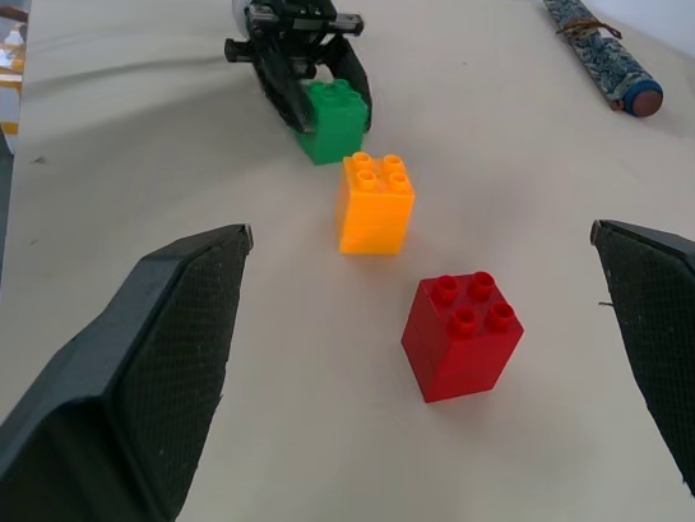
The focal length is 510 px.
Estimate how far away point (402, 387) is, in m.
0.21
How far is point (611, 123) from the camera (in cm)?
47.9
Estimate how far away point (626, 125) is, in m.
0.48
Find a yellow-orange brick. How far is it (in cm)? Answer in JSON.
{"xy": [375, 203], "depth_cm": 24.0}
